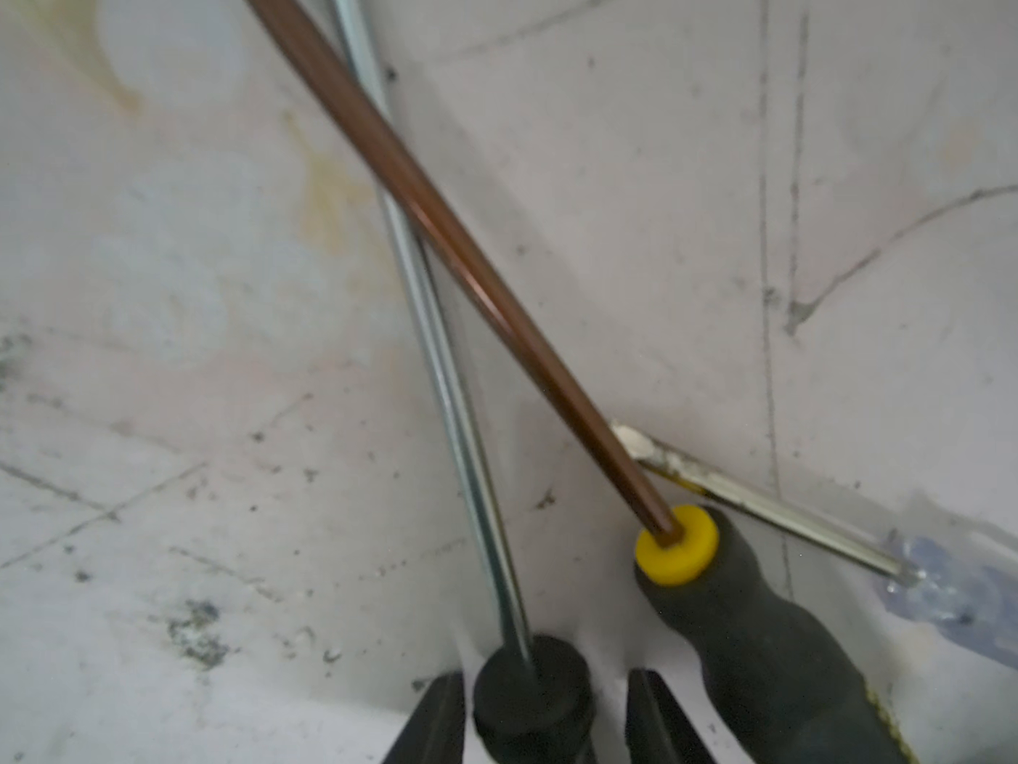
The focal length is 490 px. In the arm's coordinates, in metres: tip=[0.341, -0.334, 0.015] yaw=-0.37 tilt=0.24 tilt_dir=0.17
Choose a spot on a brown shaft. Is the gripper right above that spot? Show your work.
Brown shaft: pixel (320, 67)
Where the gripper would land: (548, 703)
Offset right in the picture ≈ -0.027 m
Offset up in the picture ≈ 0.098 m
Picture right, in the arm's axes = (cos(yaw), sin(yaw)) = (cos(-0.37), sin(-0.37)) = (0.932, -0.362)
Picture up, in the arm's axes = (-sin(yaw), cos(yaw)) = (0.362, 0.932)
Move = offset right × picture right + offset up × picture up = -0.027 × (0.932, -0.362) + 0.098 × (0.362, 0.932) = (0.010, 0.101) m
Goal = tip + move = (0.341, -0.334) + (0.010, 0.101) = (0.351, -0.233) m
Distance to move = √(0.010² + 0.101²) = 0.101 m
Lined up (within 0.02 m)? 0.101 ≥ 0.02, so no
